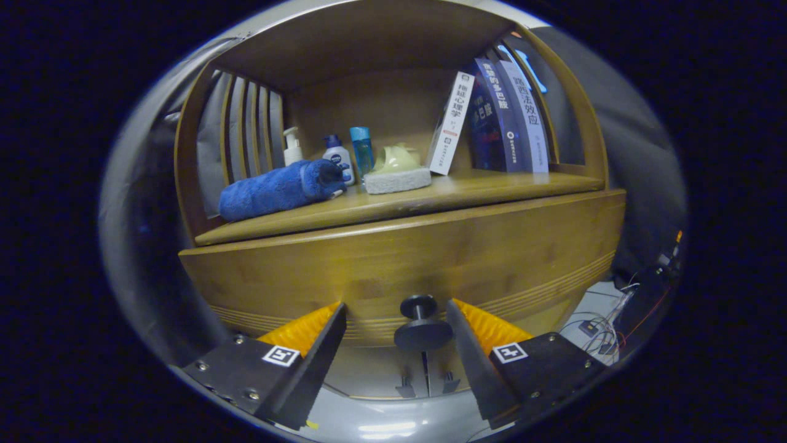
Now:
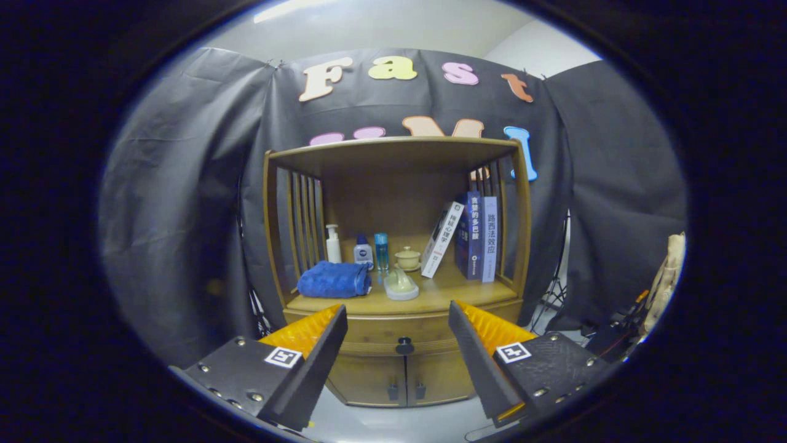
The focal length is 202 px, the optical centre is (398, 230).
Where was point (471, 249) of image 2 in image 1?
[502, 123]
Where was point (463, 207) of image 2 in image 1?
[474, 76]
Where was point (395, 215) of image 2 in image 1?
[380, 113]
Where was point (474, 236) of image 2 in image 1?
[502, 105]
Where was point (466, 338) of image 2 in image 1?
on the gripper
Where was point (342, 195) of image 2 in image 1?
[308, 103]
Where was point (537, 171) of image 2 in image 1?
[546, 86]
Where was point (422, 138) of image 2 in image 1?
out of view
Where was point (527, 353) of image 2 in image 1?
on the gripper
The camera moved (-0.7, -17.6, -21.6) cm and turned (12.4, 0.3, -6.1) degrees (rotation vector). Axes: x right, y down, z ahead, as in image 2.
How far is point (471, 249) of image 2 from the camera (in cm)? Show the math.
In image 1: (502, 123)
Lens distortion: too large to triangulate
Estimated depth ≈ 49.7 cm
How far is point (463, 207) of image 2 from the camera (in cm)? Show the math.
In image 1: (474, 76)
Lens distortion: too large to triangulate
Estimated depth ≈ 52.0 cm
